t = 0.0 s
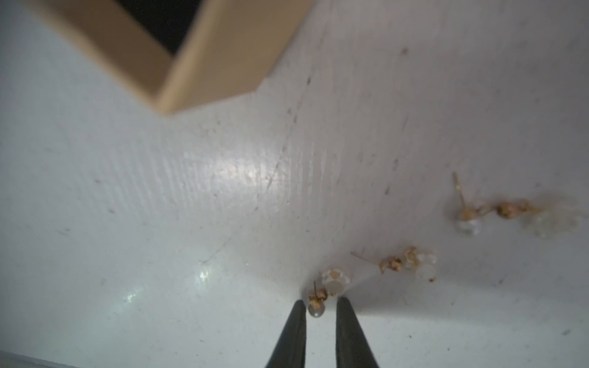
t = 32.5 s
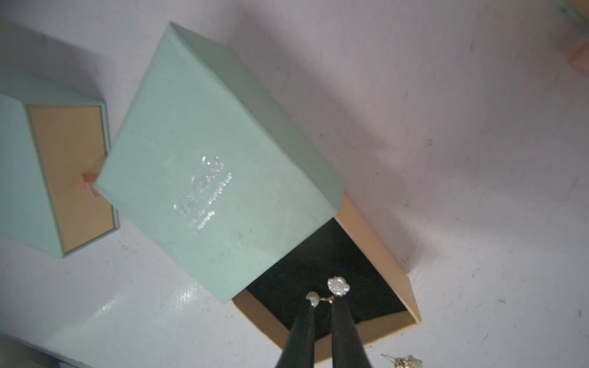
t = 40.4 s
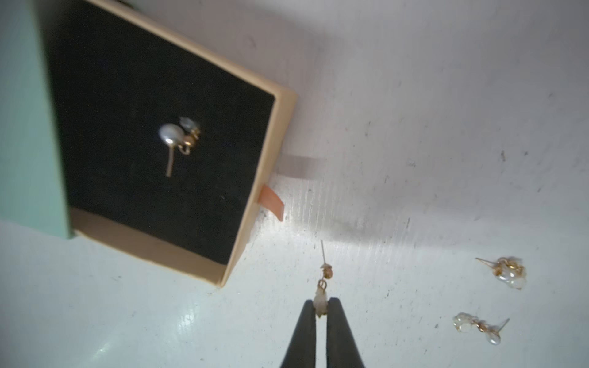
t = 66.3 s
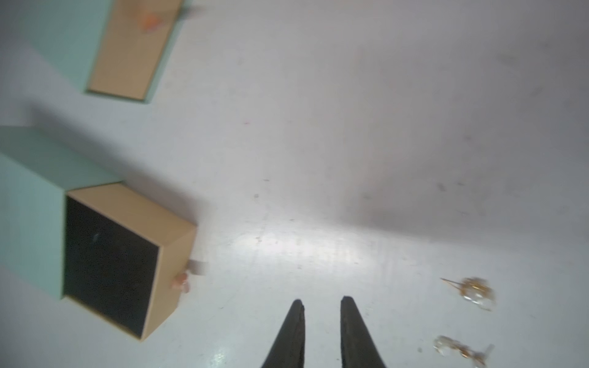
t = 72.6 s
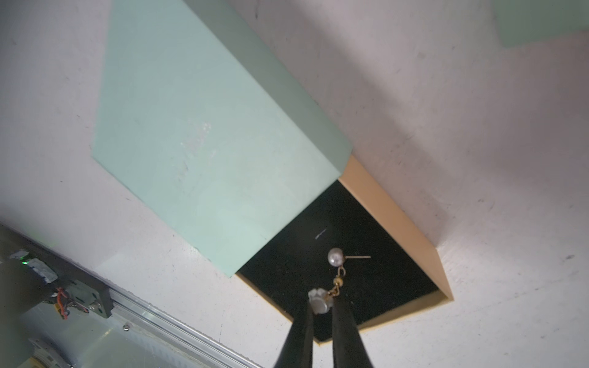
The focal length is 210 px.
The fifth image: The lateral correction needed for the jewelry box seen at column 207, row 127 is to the left.
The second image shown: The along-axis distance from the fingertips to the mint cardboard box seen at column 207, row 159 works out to 2.4 cm.
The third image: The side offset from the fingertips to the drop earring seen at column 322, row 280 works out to 0.8 cm right.
